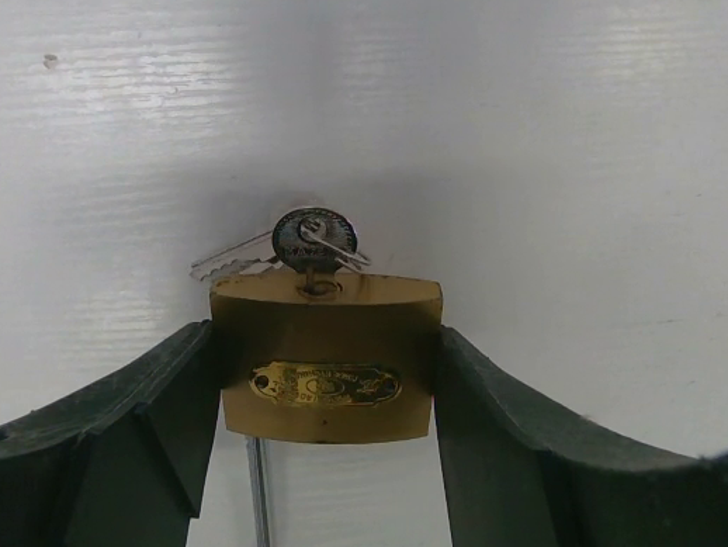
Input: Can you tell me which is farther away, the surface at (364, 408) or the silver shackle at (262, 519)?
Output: The silver shackle at (262, 519)
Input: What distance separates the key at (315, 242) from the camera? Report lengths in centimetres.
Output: 13.5 cm
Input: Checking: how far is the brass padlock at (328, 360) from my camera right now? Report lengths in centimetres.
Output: 13.4 cm
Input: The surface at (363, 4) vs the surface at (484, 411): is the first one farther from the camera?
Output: Yes
